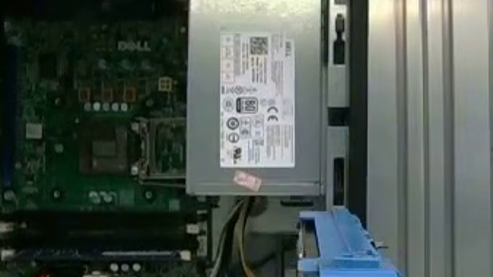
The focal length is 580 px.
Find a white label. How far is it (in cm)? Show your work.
Pixel: (257, 60)
Edge pixels: (257, 34), (257, 166)
Span in pixels = 166 − 34 = 132 px
Physical span ≈ 7.6 cm
Distance = focal length × physical span ÷ span in pixels = 580 × 7.6 ÷ 132 = 33.4 cm
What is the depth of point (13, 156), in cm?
46.6
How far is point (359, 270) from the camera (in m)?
0.13
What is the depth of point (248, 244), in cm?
47.8
